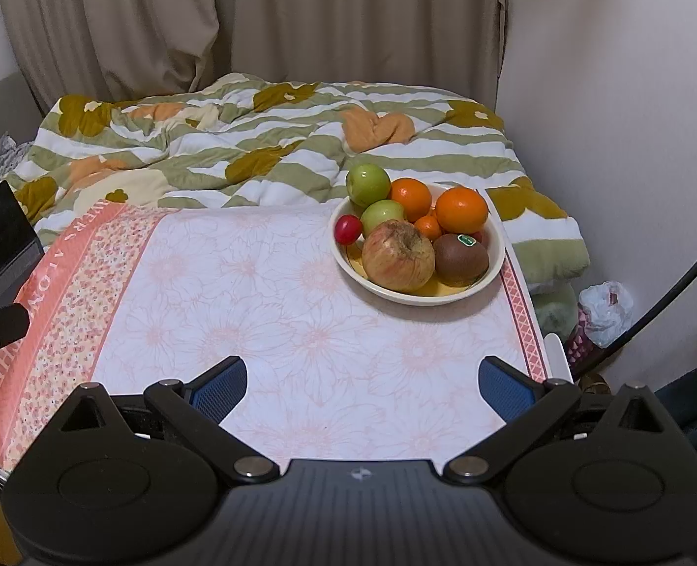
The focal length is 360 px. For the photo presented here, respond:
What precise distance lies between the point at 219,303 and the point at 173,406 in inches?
12.50

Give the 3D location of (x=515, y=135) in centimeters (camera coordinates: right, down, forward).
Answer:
(60.4, -53.5, 116.1)

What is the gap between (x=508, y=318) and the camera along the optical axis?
14.21 inches

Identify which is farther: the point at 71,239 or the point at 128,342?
the point at 71,239

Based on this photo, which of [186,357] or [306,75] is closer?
[186,357]

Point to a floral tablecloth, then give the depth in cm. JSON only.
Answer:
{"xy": [266, 314], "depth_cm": 37.1}

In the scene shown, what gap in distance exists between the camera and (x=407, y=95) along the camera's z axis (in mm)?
1169

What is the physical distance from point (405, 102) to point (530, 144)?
0.447m

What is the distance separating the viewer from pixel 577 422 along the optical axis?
77 mm

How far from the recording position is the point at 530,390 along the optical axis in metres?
0.095

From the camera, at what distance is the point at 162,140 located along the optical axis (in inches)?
37.34

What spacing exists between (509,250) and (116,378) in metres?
0.468

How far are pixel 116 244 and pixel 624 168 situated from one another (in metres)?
0.996

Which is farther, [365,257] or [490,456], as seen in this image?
[365,257]

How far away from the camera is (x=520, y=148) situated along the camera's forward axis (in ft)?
3.738

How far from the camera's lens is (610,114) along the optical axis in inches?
25.26

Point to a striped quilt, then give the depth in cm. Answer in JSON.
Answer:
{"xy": [266, 148], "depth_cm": 93.4}

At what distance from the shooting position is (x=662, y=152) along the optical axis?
0.501m

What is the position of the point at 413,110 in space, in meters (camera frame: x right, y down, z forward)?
(0.198, -0.526, 1.026)
